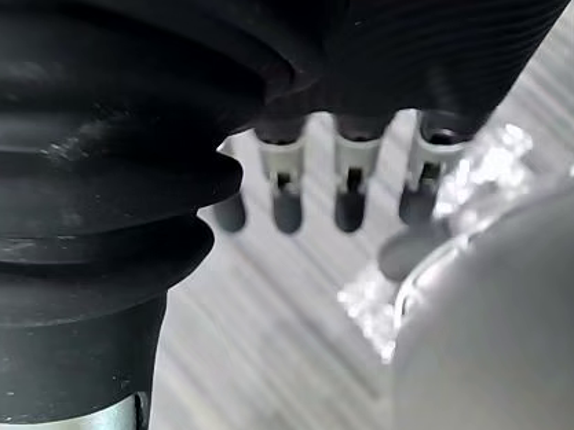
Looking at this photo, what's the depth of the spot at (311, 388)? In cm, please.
Roughly 56.4cm.

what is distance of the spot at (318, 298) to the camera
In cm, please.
Roughly 56.9cm.

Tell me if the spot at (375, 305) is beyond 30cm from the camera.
Yes.

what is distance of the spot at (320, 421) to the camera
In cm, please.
Roughly 55.9cm.

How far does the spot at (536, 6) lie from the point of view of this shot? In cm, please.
Roughly 7.9cm.

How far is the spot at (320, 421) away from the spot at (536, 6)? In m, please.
Roughly 0.582m.

